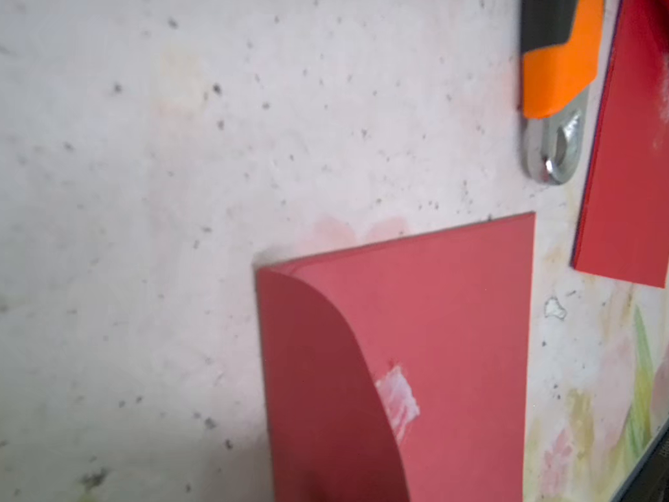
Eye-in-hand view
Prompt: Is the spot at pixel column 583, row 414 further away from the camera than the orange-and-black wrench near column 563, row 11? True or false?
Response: True

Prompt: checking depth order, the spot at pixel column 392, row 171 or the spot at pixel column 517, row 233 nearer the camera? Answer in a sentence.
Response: The spot at pixel column 392, row 171 and the spot at pixel column 517, row 233 differ in depth, and the closer of them is the spot at pixel column 392, row 171.

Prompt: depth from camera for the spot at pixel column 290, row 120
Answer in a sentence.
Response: The camera sees the spot at pixel column 290, row 120 at a depth of 0.093 m.

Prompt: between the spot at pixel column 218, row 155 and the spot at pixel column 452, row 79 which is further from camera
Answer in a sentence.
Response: Given the spot at pixel column 218, row 155 and the spot at pixel column 452, row 79, the farther one from the lens is the spot at pixel column 452, row 79.

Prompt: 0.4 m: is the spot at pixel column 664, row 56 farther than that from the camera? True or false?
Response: False

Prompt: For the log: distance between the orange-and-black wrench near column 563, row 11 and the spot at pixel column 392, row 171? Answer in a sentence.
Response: The orange-and-black wrench near column 563, row 11 and the spot at pixel column 392, row 171 sit about 0.068 m from each other.

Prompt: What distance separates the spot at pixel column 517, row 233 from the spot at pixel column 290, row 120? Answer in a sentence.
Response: The distance of the spot at pixel column 517, row 233 from the spot at pixel column 290, row 120 is about 0.093 m.

